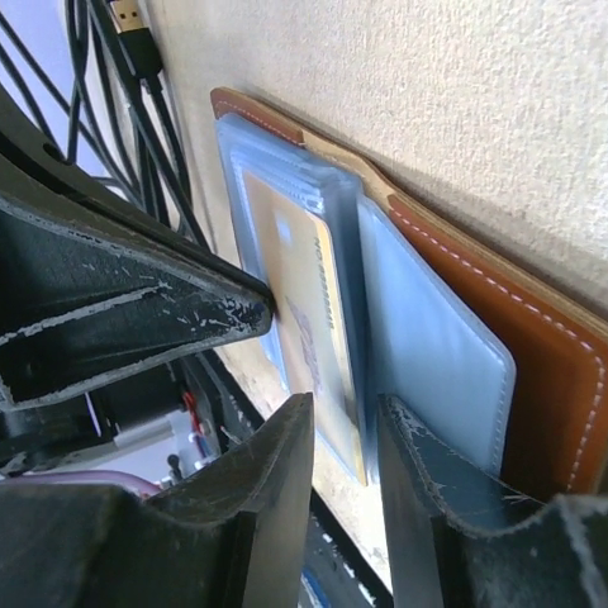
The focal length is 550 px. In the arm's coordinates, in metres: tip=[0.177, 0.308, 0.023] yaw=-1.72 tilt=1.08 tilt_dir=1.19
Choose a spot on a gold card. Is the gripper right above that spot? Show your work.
Gold card: at (290, 231)
Spot straight below the gripper: (351, 406)
Error right in the picture ≈ -0.031 m
Error up in the picture ≈ 0.040 m
Picture right, in the arm's axes = (cos(yaw), sin(yaw)) = (cos(-1.72), sin(-1.72)) = (-0.149, -0.989)
Picture up, in the arm's axes = (-sin(yaw), cos(yaw)) = (0.989, -0.149)
Move = error right · picture right + error up · picture up = -0.031 · (-0.149, -0.989) + 0.040 · (0.989, -0.149) = (0.044, 0.025) m
Target = tip + move = (0.177, 0.308) + (0.044, 0.025) = (0.221, 0.333) m
Length of the move = √(0.044² + 0.025²) = 0.051 m
Lined up (within 0.02 m)? 0.051 ≥ 0.02, so no
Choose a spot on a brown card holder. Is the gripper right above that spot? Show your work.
Brown card holder: at (574, 354)
Spot straight below the gripper: (351, 406)
Error right in the picture ≈ 0.054 m
Error up in the picture ≈ 0.055 m
Picture right, in the arm's axes = (cos(yaw), sin(yaw)) = (cos(-1.72), sin(-1.72)) = (-0.149, -0.989)
Picture up, in the arm's axes = (-sin(yaw), cos(yaw)) = (0.989, -0.149)
Move = error right · picture right + error up · picture up = 0.054 · (-0.149, -0.989) + 0.055 · (0.989, -0.149) = (0.046, -0.062) m
Target = tip + move = (0.177, 0.308) + (0.046, -0.062) = (0.223, 0.246) m
Length of the move = √(0.046² + (-0.062)²) = 0.077 m
Lined up (within 0.02 m)? 0.077 ≥ 0.02, so no
